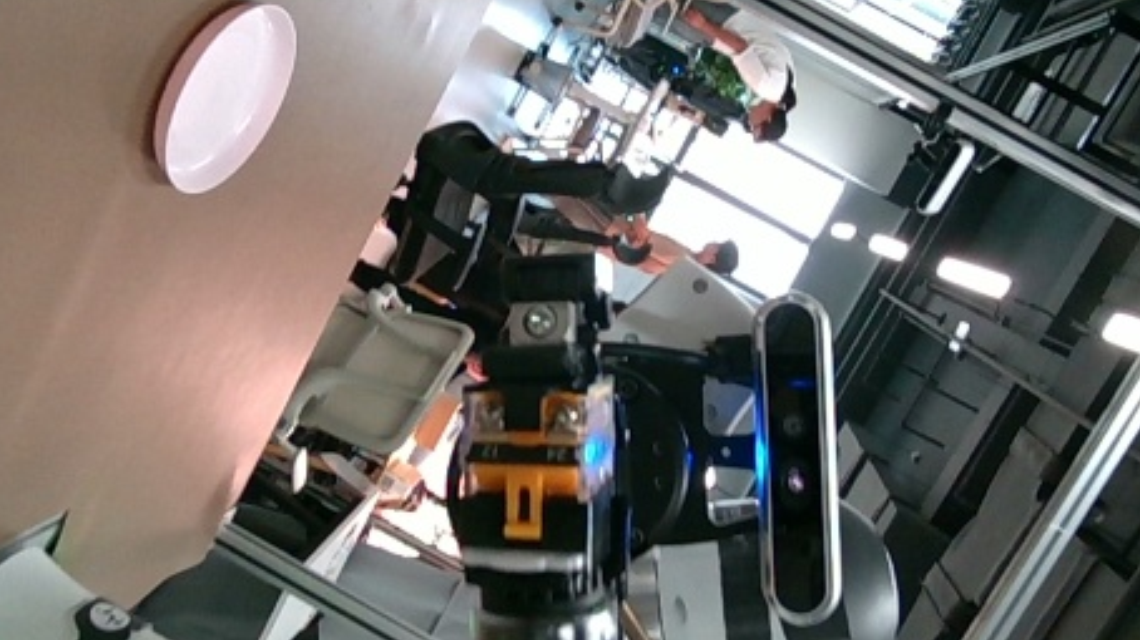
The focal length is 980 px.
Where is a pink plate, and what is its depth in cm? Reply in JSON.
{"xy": [222, 96], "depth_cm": 85.2}
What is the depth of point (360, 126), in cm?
126.9
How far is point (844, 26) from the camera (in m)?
1.377
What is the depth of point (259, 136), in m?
0.959
